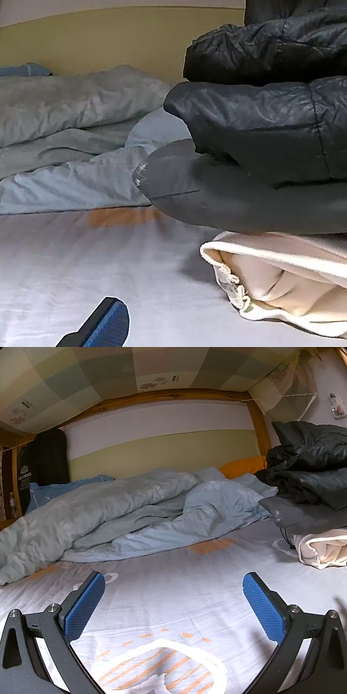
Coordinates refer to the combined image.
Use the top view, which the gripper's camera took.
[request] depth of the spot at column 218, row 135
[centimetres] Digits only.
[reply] 17
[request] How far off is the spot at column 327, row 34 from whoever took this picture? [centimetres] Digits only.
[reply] 15
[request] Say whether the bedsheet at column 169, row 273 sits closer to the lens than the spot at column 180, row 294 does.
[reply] no
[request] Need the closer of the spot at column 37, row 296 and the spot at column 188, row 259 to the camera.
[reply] spot at column 37, row 296
